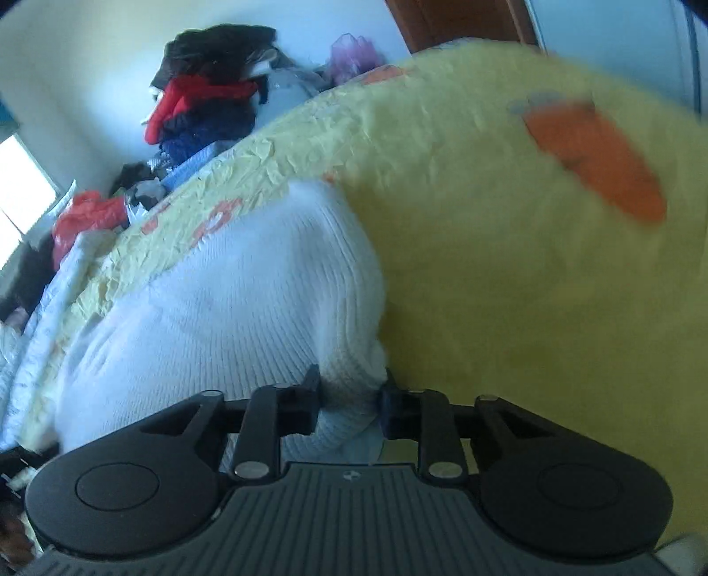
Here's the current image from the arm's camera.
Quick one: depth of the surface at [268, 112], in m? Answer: 1.556m.
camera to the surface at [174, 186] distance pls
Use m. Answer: 0.866m.
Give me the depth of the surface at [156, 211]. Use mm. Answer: 656mm.
